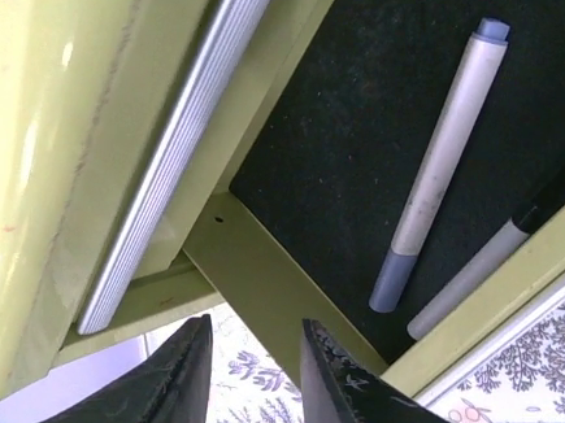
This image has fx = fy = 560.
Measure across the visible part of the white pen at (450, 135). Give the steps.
True size ≈ 12.1 cm
Edge pixels: (380, 311), (497, 21)
Apparent size = sqrt((497 - 380)^2 + (311 - 21)^2) = 313 px
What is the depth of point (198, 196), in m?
0.215
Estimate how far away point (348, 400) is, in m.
0.088
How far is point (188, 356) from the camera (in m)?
0.110
